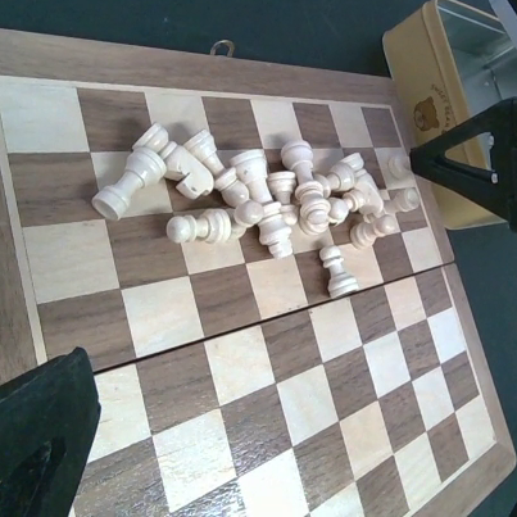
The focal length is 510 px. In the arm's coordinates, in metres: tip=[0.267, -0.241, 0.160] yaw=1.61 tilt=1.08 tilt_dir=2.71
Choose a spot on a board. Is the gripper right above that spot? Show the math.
Board: pixel (353, 404)
Going straight down, the gripper lands at: (104, 417)
Offset right in the picture ≈ 0.125 m
Offset up in the picture ≈ 0.014 m
Picture right, in the arm's axes = (cos(yaw), sin(yaw)) = (cos(1.61), sin(1.61)) = (-0.039, 0.999)
Picture up, in the arm's axes = (-sin(yaw), cos(yaw)) = (-0.999, -0.039)
Move = offset right × picture right + offset up × picture up = 0.125 × (-0.039, 0.999) + 0.014 × (-0.999, -0.039) = (-0.019, 0.124) m
Target = tip + move = (0.267, -0.241) + (-0.019, 0.124) = (0.248, -0.117) m
Distance to move = √((-0.019)² + 0.124²) = 0.125 m
Lined up (within 0.02 m)? 0.125 ≥ 0.02, so no
